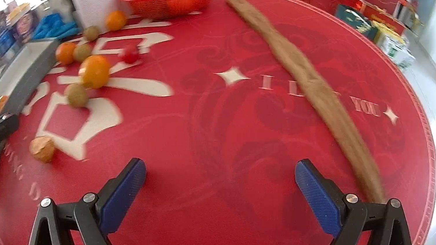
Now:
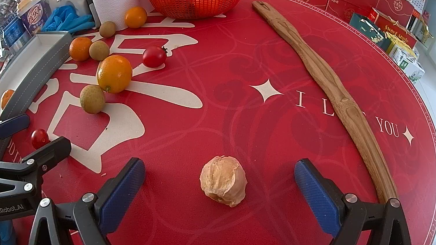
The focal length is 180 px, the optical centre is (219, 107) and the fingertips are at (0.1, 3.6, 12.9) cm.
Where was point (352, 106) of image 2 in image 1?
[321, 86]
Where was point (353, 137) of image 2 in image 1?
[322, 115]
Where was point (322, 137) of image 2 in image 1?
[289, 117]
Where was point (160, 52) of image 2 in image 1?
[134, 50]
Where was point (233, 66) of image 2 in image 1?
[201, 56]
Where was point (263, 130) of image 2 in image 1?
[225, 112]
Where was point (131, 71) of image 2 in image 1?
[110, 69]
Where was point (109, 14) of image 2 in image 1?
[92, 19]
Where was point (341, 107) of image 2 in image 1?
[308, 88]
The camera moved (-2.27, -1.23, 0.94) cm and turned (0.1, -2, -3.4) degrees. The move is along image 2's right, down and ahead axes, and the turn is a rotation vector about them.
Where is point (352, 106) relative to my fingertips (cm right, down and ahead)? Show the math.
Match in image 1: (321, 86)
Lens distortion: too large to triangulate
Depth by eye ≈ 13.1 cm
Right of the camera ≈ 12.2 cm
Down from the camera ≈ -0.1 cm
Offset = (right, down, depth) - fingertips = (12.2, -0.1, 13.1) - (0.1, 3.6, 12.9) = (12.1, -3.7, 0.2) cm
Between the fingers? no
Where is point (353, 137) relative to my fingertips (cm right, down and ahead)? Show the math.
Match in image 1: (322, 115)
Lens distortion: too large to triangulate
Depth by eye ≈ 11.7 cm
Right of the camera ≈ 11.1 cm
Down from the camera ≈ 2.4 cm
Offset = (right, down, depth) - fingertips = (11.1, 2.4, 11.7) - (0.1, 3.6, 12.9) = (11.0, -1.2, -1.2) cm
Between the fingers? no
